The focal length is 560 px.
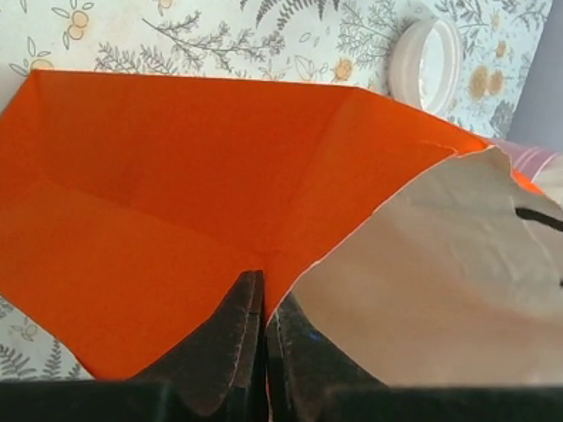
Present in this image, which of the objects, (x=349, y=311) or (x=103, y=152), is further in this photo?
(x=103, y=152)

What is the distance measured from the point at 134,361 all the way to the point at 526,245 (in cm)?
12.1

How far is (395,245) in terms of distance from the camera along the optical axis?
0.184 meters

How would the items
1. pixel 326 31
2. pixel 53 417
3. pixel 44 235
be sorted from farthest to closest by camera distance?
1. pixel 326 31
2. pixel 44 235
3. pixel 53 417

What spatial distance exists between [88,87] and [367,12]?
0.311m

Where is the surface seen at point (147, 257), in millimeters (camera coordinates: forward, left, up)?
(183, 44, -15)

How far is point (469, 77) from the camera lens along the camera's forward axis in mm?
622

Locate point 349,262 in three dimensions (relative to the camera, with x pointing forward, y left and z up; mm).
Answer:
(186, -22, -17)

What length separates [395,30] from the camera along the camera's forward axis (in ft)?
1.686

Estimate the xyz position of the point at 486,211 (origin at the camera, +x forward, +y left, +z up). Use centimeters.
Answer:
(16.7, -6.1, 0.0)

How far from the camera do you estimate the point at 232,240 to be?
169 mm

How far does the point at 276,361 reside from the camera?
87 mm

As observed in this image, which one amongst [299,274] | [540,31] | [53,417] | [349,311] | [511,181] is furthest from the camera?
[540,31]

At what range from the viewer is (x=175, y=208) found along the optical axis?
18.8 cm

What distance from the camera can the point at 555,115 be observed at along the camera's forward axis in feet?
2.382

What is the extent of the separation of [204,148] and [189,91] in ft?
0.085

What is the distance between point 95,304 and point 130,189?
0.047 meters

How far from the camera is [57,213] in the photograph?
0.224 metres

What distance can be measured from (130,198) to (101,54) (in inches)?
6.49

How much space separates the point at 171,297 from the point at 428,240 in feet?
0.272

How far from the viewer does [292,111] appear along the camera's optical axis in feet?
0.563

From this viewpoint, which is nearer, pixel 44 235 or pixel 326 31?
pixel 44 235

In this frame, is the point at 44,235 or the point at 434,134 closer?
the point at 434,134
